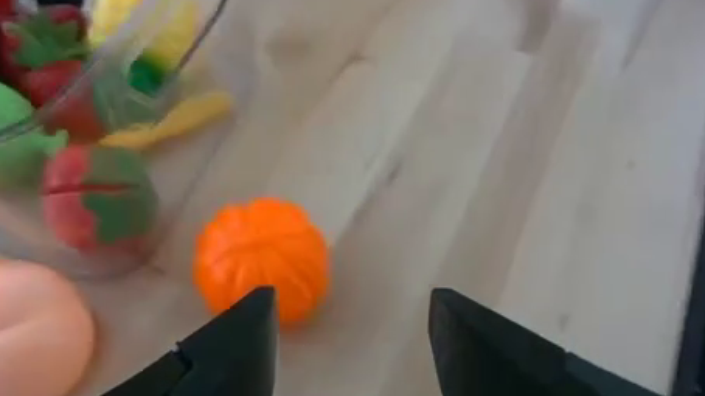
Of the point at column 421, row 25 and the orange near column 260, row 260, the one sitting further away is the point at column 421, row 25.
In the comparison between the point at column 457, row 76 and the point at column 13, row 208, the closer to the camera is the point at column 13, row 208.
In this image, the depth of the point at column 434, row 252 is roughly 22.5 cm.
